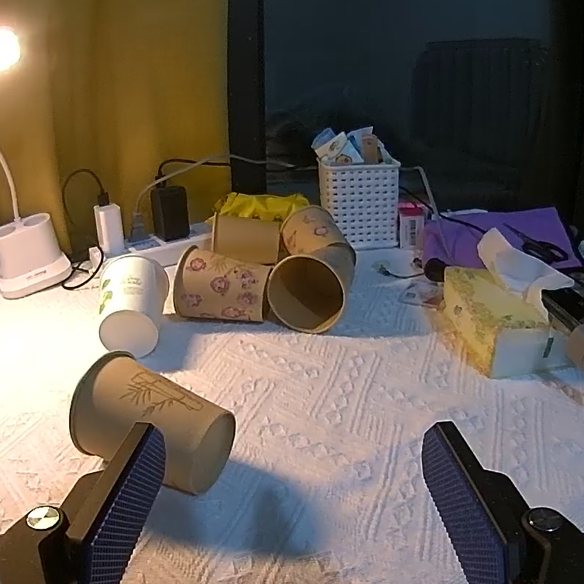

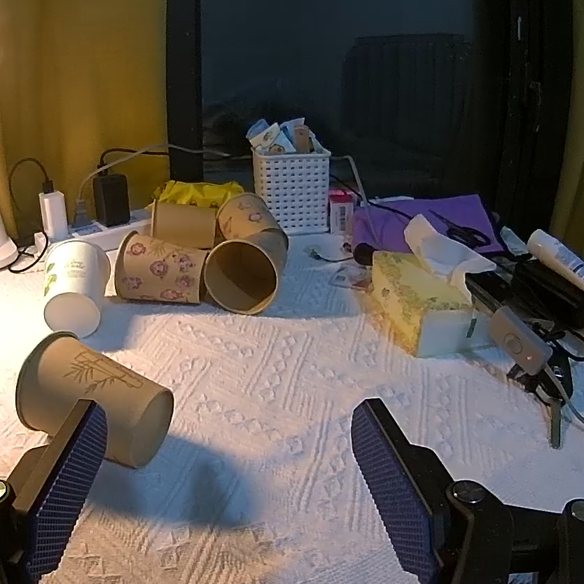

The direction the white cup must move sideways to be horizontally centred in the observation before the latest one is right.
